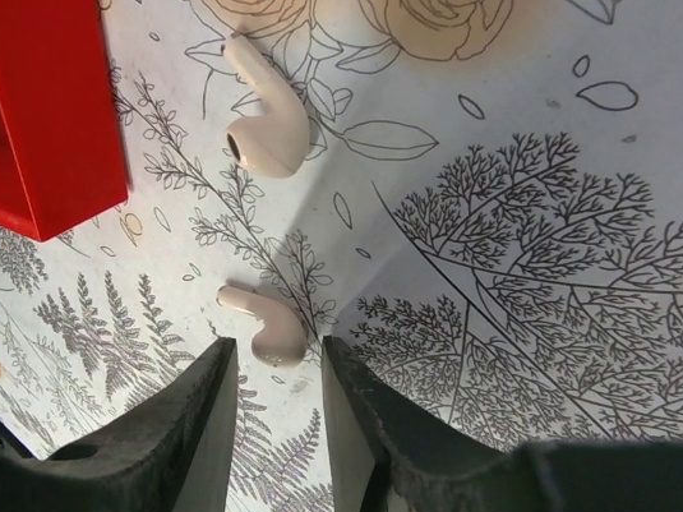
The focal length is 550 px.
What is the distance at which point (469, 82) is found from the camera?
10.4cm

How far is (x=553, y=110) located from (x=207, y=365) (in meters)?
0.081

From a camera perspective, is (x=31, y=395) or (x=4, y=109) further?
(x=31, y=395)

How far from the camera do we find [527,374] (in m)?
0.126

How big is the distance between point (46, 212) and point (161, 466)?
0.097 m

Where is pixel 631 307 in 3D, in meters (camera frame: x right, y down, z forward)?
(0.054, 0.010, 0.109)

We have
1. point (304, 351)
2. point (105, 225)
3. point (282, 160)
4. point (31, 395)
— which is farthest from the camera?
point (31, 395)

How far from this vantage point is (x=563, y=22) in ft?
0.306

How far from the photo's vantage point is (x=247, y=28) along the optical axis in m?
0.120

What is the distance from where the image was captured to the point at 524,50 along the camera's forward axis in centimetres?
9.8

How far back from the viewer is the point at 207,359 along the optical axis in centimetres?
11.9

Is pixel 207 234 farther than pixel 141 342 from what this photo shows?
No

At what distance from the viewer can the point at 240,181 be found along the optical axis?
14.0 centimetres

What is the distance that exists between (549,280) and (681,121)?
0.116 feet

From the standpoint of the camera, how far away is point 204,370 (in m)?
0.110

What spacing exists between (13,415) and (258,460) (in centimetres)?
20.3

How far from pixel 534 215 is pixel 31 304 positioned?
0.700 ft

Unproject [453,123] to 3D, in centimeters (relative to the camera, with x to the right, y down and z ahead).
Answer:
(2.1, -2.5, 10.9)

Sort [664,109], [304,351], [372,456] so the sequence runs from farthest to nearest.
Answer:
[304,351] → [664,109] → [372,456]

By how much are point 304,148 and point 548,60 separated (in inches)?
1.97

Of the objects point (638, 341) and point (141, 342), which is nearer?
point (638, 341)

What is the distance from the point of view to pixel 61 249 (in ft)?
0.648

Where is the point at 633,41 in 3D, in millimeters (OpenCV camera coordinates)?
(44, -33, 90)
